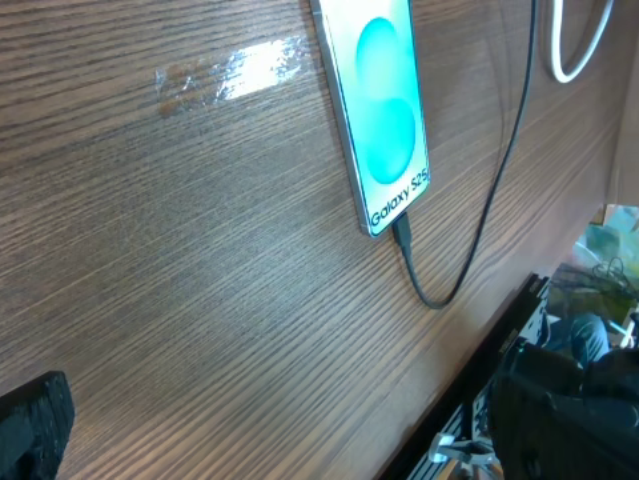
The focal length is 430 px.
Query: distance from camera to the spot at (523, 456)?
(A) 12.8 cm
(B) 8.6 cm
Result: B
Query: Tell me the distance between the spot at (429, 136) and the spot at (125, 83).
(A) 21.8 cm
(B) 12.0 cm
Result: A
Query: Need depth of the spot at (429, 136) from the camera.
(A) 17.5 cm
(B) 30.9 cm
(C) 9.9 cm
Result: B
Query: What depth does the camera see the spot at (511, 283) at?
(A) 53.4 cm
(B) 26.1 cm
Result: A
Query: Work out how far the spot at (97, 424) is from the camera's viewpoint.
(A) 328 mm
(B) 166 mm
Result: B
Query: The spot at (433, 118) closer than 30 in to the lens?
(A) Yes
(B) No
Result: A
